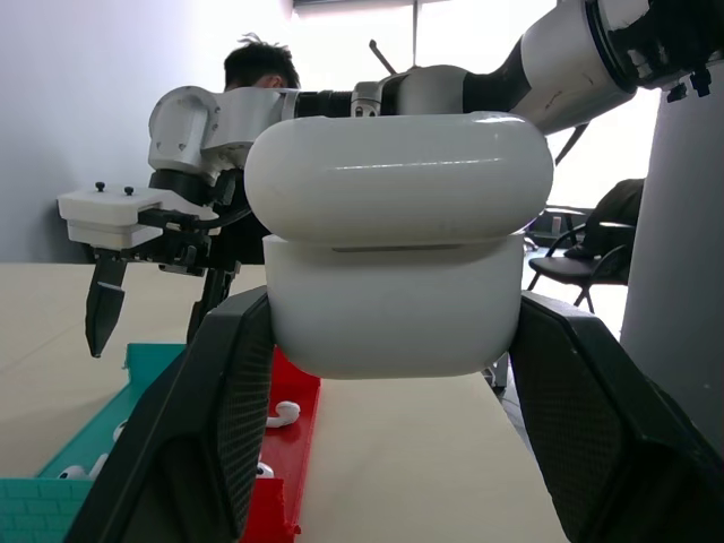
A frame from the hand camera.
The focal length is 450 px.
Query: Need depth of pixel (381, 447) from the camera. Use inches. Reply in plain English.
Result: From where the picture was taken, pixel (381, 447) is about 11.9 in away.
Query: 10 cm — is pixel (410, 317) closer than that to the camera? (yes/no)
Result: yes
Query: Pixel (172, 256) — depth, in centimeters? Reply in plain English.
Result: Looking through the camera, pixel (172, 256) is about 29.1 cm away.
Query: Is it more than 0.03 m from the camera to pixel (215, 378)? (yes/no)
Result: yes
